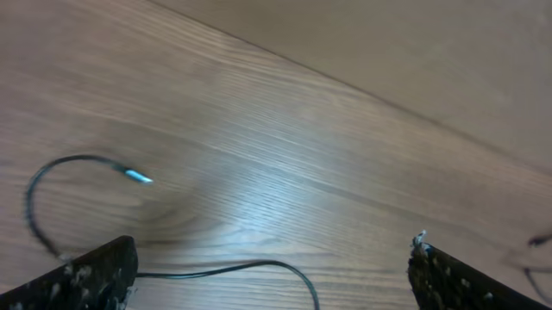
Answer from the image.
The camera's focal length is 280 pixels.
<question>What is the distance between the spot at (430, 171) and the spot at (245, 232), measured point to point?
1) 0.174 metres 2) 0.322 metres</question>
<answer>2</answer>
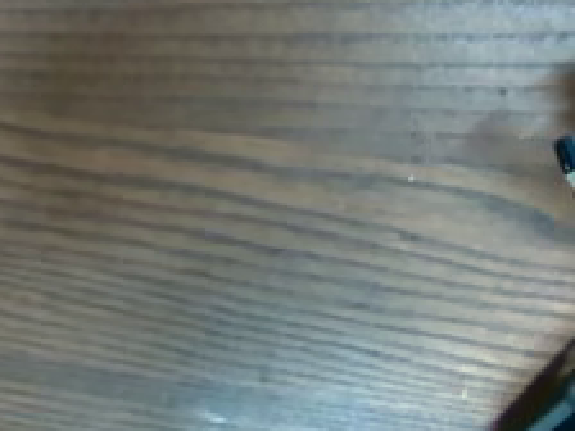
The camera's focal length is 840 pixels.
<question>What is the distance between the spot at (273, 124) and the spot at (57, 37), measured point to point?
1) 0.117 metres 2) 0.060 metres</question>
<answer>2</answer>
